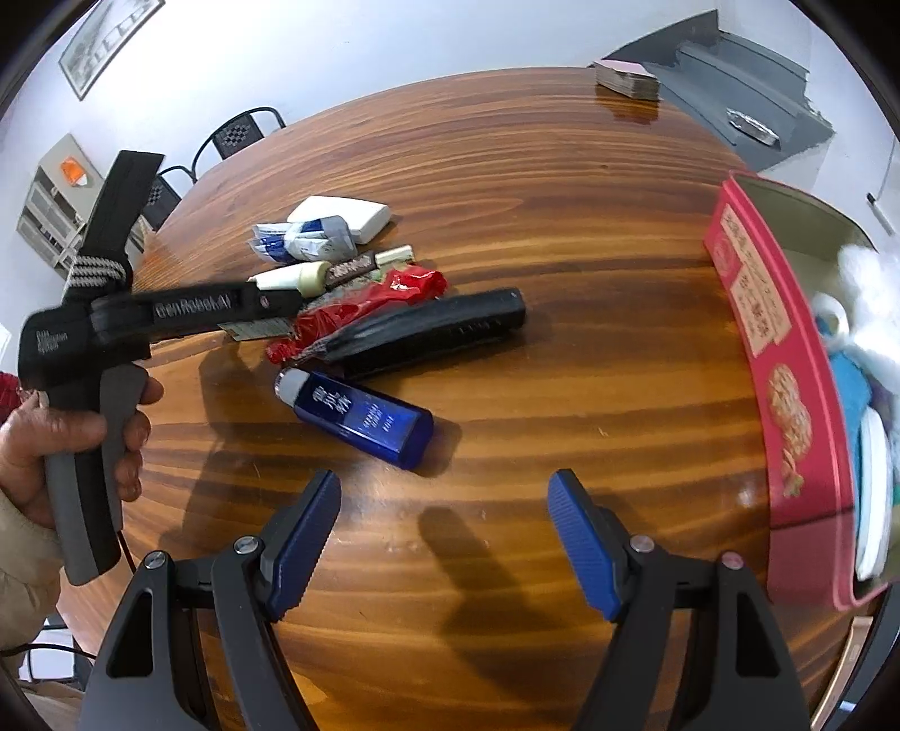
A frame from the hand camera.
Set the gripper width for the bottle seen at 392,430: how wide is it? 2.6 cm
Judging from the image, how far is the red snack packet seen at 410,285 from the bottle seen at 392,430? 7.7 cm
